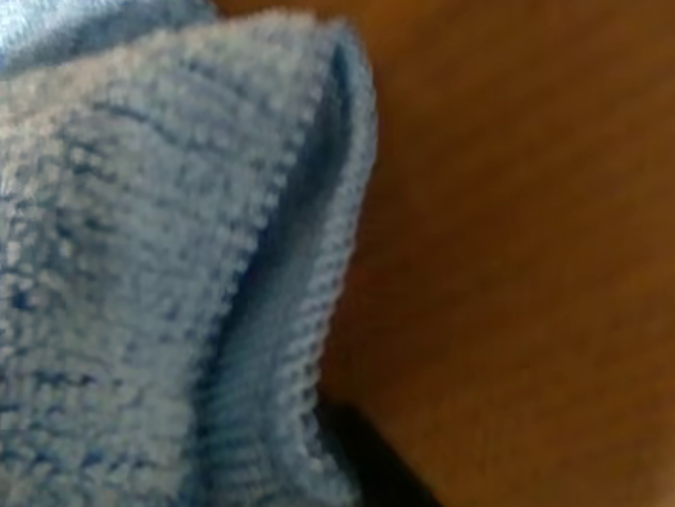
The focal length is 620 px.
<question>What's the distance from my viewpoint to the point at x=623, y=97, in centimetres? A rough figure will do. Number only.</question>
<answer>8</answer>
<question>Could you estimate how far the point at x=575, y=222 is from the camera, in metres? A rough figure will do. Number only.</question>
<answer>0.09</answer>
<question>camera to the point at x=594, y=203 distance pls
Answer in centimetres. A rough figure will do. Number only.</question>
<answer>9</answer>
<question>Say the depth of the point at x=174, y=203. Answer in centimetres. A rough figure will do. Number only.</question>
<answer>8</answer>
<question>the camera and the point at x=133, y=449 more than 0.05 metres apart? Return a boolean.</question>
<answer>True</answer>
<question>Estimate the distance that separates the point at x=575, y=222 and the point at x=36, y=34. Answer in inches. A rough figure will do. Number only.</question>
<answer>3</answer>
